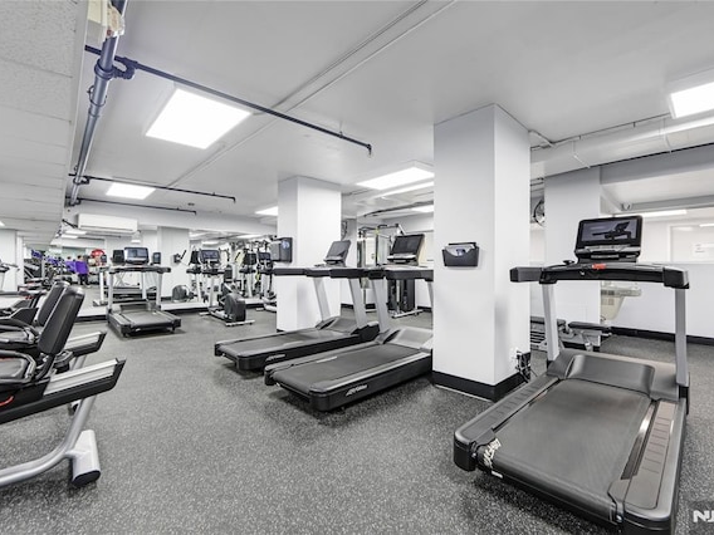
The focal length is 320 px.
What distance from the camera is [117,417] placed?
2.65m

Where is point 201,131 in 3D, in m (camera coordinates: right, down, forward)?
(-1.72, -1.52, 3.65)

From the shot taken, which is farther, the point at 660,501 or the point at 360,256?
the point at 360,256

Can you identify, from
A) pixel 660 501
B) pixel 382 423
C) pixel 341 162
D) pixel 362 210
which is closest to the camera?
pixel 660 501

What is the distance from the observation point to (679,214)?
7316 millimetres

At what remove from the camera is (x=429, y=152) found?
14.5 feet

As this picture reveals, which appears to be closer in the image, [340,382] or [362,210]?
[340,382]

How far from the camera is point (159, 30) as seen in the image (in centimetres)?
221

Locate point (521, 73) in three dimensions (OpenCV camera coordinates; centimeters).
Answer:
(133, -157, 257)

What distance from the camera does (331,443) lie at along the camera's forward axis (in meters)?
2.22

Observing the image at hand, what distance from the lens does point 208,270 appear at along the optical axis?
817 cm

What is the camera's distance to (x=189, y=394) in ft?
10.3

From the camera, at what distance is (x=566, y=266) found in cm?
261

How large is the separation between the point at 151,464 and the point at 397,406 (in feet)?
5.94

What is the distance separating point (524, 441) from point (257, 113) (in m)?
3.59

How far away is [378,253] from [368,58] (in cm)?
660

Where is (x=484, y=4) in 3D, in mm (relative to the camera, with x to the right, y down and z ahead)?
(765, -1574, 1905)

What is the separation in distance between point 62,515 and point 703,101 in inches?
213

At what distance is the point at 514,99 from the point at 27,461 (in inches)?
180

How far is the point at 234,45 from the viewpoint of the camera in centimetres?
236

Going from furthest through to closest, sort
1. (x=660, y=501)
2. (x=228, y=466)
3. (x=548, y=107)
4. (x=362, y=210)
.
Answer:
(x=362, y=210) > (x=548, y=107) > (x=228, y=466) > (x=660, y=501)

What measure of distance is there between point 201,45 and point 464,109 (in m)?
2.31

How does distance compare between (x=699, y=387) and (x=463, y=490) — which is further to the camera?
(x=699, y=387)
